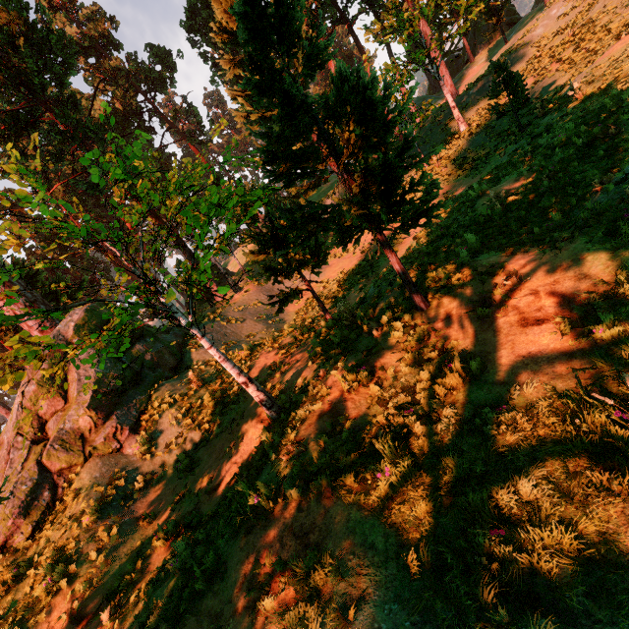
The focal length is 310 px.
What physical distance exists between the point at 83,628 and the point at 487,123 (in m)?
26.5

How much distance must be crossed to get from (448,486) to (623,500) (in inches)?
61.7

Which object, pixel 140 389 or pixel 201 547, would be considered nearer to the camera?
pixel 201 547

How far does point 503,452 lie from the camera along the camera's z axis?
384cm

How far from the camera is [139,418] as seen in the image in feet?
36.3

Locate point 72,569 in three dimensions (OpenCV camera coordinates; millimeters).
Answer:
(-5513, 5803, 7156)

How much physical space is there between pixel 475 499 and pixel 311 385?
4.60m

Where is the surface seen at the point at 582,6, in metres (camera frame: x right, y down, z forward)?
(16.86, -19.39, 19.80)

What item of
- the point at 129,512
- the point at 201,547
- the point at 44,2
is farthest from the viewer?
the point at 44,2

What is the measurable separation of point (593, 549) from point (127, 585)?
25.9 ft

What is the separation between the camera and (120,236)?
18.7 ft

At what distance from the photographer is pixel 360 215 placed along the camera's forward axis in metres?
5.18

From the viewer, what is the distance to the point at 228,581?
14.9ft

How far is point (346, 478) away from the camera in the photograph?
15.1 feet

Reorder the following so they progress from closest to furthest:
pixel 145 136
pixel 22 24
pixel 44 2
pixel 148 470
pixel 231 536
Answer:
pixel 145 136, pixel 231 536, pixel 148 470, pixel 22 24, pixel 44 2

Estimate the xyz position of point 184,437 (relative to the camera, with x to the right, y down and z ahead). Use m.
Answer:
(-4.13, 3.91, 9.97)

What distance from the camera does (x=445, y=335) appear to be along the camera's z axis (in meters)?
6.22

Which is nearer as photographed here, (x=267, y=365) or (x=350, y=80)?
(x=350, y=80)

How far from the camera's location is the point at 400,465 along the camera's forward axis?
14.6 ft

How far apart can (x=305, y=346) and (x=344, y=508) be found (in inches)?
295

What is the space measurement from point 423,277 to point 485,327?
7.83ft

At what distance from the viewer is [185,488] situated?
27.4 ft
